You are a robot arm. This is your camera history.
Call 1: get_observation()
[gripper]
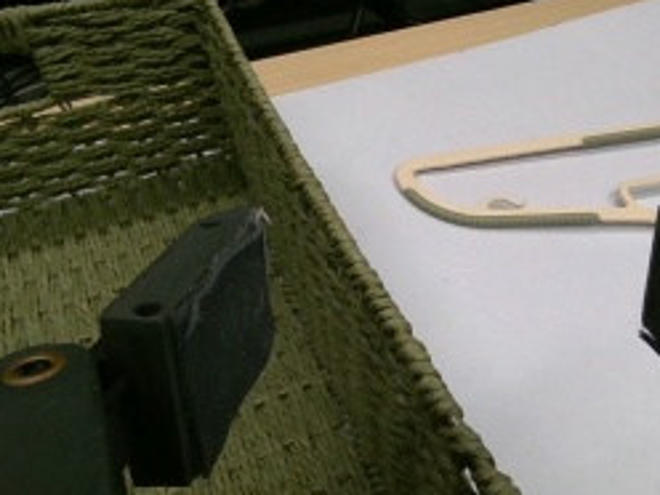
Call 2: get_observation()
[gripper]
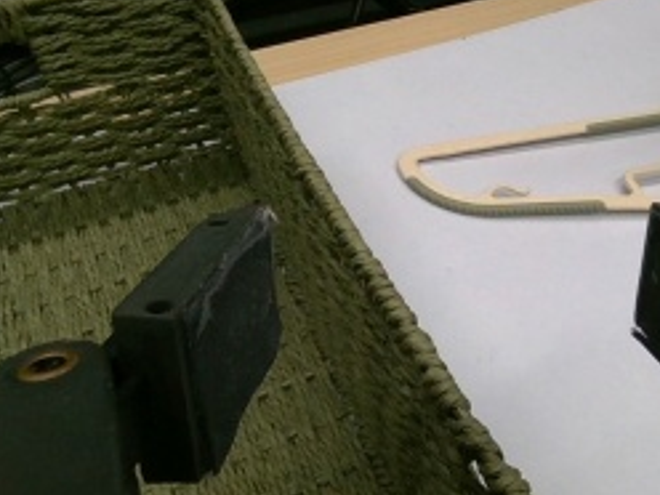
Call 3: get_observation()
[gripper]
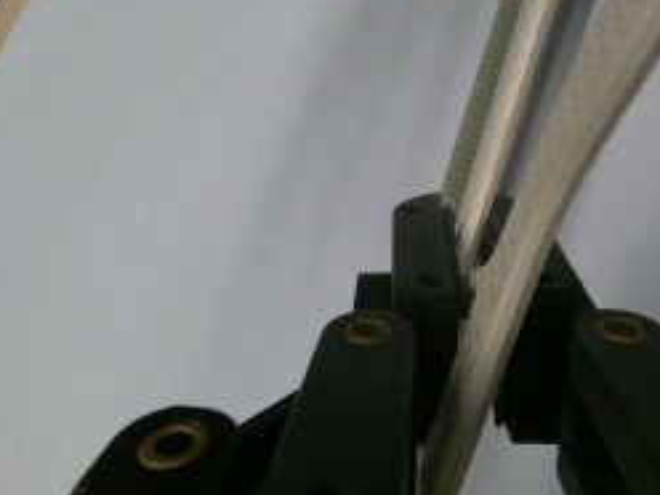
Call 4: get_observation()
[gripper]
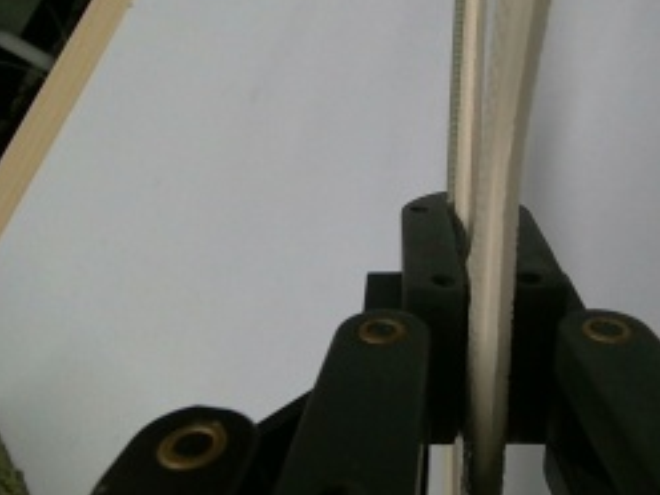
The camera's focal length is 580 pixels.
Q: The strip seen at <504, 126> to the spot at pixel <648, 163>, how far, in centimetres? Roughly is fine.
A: 10 centimeters
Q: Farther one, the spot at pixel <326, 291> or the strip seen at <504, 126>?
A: The spot at pixel <326, 291>
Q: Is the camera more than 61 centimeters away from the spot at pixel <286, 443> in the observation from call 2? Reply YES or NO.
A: NO
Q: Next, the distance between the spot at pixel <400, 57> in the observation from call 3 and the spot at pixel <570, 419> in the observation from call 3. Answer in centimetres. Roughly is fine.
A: 15 centimeters
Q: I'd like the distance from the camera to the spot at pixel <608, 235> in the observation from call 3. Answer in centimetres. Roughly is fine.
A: 14 centimeters
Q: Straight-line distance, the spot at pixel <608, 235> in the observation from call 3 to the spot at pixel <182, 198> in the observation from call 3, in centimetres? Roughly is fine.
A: 16 centimeters
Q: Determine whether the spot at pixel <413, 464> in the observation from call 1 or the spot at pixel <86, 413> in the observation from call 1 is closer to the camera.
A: The spot at pixel <86, 413> in the observation from call 1
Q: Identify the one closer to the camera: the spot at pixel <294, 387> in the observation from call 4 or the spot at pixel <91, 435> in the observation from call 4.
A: The spot at pixel <294, 387> in the observation from call 4
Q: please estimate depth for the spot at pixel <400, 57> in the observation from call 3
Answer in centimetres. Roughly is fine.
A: 19 centimeters
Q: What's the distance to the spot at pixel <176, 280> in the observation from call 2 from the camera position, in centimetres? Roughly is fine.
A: 8 centimeters
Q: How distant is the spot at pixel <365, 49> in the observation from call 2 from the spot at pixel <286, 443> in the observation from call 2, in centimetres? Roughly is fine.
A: 39 centimeters
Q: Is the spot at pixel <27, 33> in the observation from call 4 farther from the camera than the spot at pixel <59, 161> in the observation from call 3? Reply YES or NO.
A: YES
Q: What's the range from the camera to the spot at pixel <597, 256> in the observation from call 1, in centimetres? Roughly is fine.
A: 32 centimeters
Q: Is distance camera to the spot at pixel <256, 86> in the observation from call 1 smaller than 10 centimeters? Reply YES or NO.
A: NO
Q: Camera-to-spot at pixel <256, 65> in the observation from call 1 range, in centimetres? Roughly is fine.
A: 55 centimeters
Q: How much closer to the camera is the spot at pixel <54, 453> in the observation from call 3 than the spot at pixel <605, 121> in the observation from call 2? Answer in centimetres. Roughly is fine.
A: 17 centimeters
